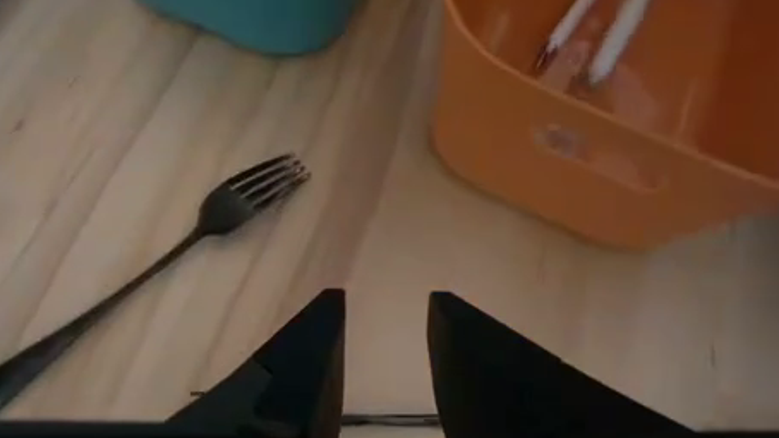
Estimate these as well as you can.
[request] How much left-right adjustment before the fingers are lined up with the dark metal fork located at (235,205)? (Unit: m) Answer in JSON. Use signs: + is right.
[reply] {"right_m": -0.069}
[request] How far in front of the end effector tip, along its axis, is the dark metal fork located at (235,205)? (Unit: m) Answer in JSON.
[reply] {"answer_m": 0.185}
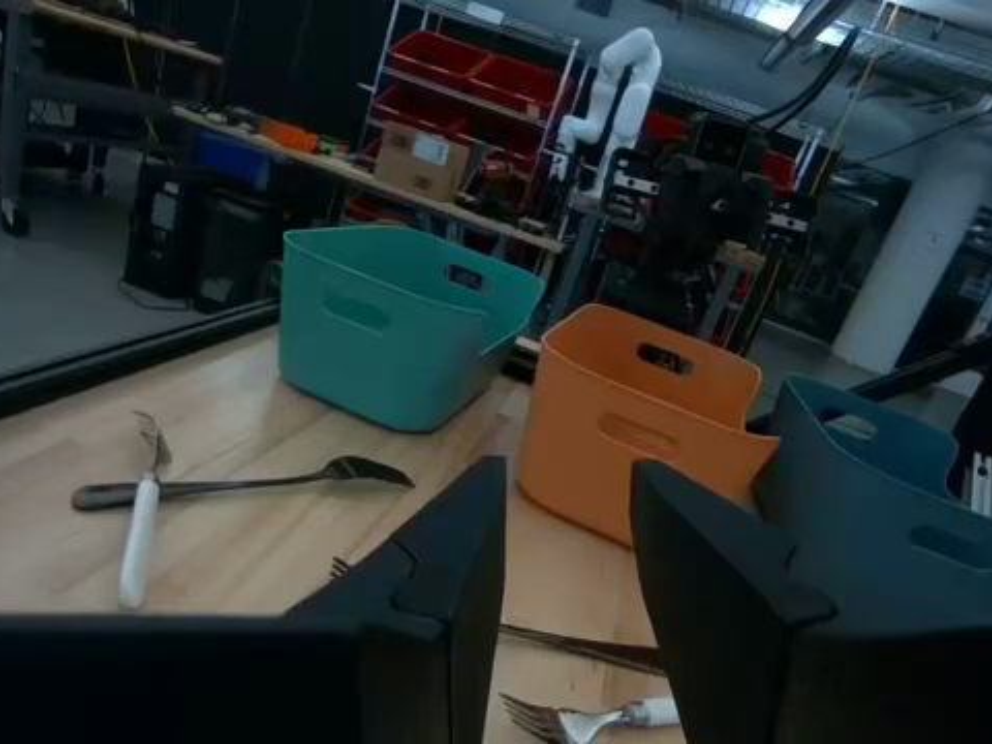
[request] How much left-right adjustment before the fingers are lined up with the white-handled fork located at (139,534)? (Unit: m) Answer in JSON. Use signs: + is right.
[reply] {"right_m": -0.200}
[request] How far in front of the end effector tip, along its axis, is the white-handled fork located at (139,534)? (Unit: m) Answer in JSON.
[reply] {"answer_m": 0.187}
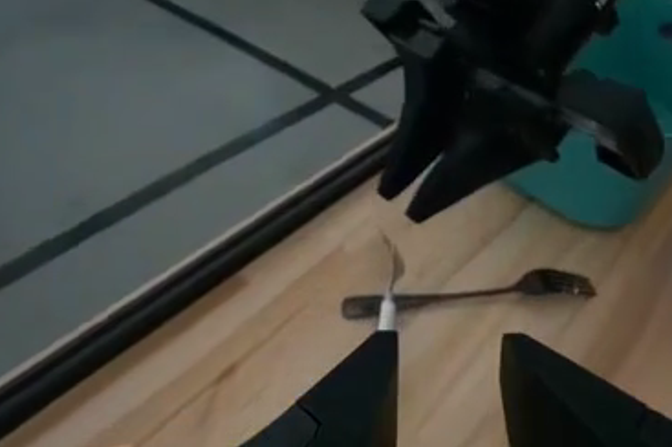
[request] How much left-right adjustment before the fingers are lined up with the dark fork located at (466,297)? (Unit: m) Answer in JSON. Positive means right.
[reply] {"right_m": 0.037}
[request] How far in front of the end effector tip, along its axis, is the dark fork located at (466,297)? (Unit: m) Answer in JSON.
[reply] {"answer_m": 0.336}
